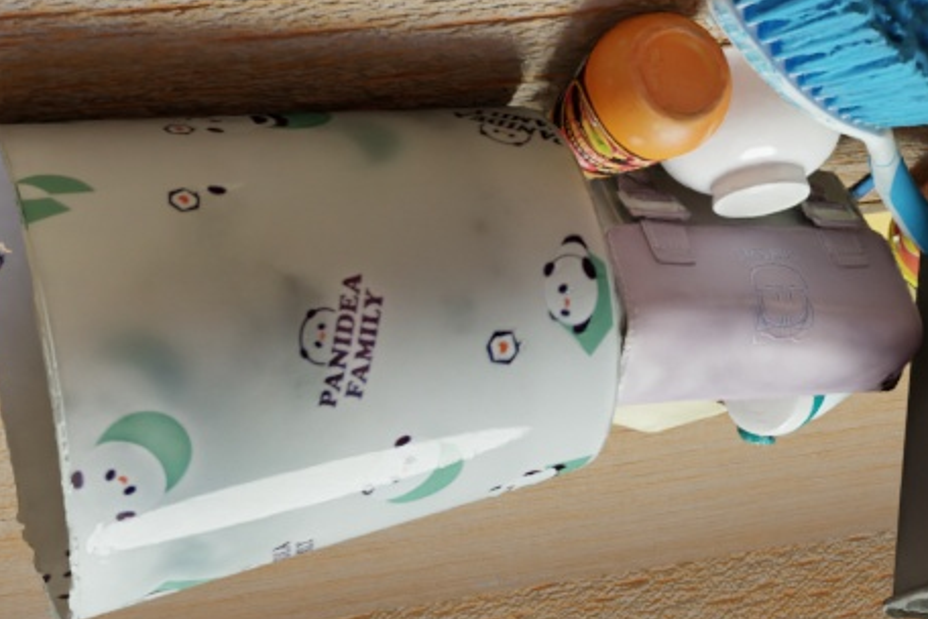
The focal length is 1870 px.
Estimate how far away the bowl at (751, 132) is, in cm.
95.0
